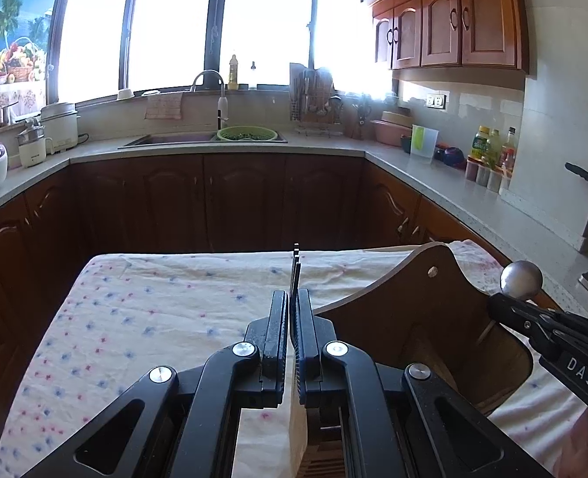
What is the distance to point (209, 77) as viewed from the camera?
1365 mm

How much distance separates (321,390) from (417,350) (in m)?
0.097

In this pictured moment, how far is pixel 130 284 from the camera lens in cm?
34.0

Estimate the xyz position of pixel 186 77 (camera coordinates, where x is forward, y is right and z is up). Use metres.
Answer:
(1.461, -0.717, 1.077)

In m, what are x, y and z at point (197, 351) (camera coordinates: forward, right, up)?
(0.263, -0.104, -0.124)

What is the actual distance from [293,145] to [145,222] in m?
0.778

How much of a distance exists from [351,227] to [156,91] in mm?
1484

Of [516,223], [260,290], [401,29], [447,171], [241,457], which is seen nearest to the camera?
[241,457]

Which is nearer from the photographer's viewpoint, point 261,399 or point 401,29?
point 261,399

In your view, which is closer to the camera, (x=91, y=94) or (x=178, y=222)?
(x=178, y=222)

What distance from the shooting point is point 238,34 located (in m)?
1.371

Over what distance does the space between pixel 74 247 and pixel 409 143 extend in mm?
1783

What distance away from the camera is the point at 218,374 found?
6.8 centimetres

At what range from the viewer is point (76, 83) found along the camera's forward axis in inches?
49.07

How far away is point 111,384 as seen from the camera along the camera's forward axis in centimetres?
20.0

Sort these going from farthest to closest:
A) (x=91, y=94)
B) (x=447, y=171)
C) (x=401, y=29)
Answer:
(x=91, y=94) → (x=401, y=29) → (x=447, y=171)

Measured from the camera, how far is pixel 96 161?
95.3 cm

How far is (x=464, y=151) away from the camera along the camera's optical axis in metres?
1.118

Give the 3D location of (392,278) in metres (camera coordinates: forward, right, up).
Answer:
(0.133, 0.051, -0.021)

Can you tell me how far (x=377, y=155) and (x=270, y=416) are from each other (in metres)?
1.077

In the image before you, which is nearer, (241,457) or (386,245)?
(241,457)

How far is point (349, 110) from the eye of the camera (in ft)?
4.618

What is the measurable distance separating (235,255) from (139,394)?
14.81 inches
